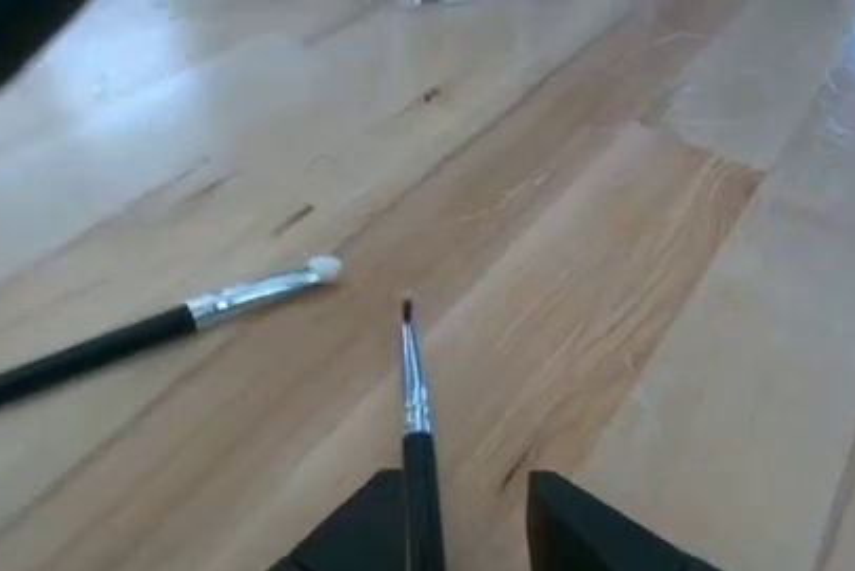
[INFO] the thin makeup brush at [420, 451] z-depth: 136 millimetres
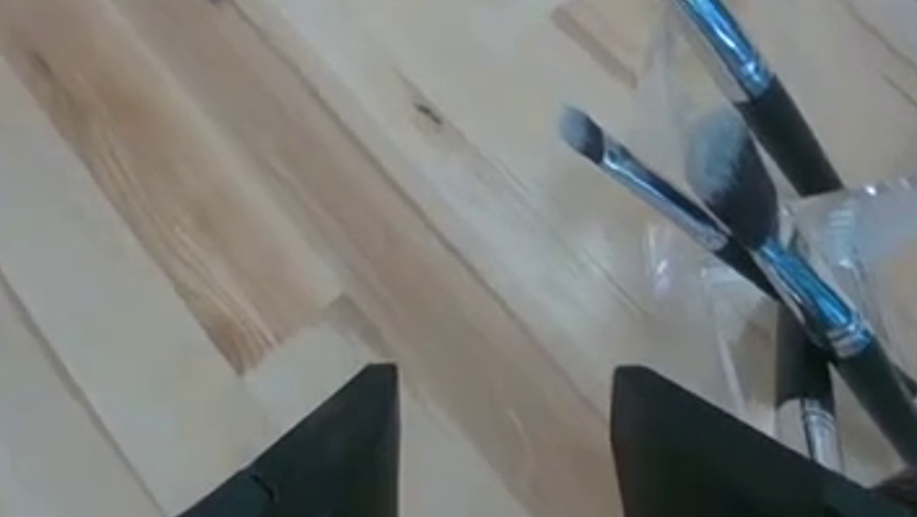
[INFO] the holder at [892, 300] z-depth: 244 millimetres
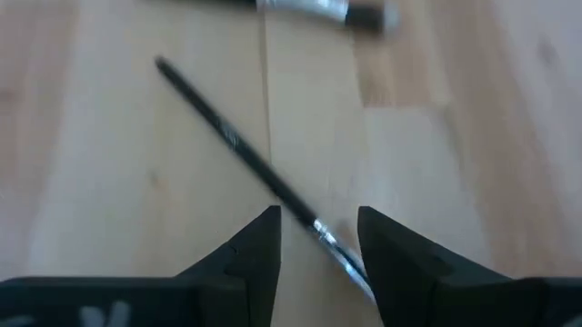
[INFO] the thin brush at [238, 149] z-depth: 126 millimetres
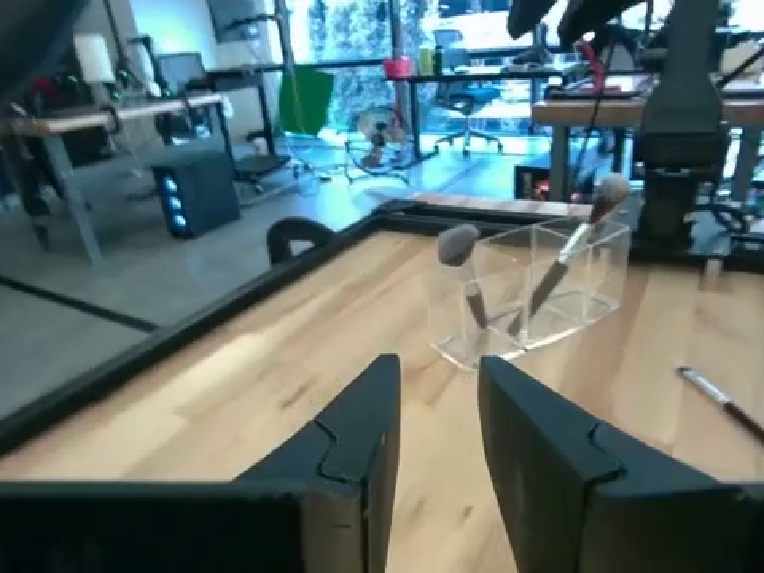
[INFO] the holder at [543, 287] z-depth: 439 millimetres
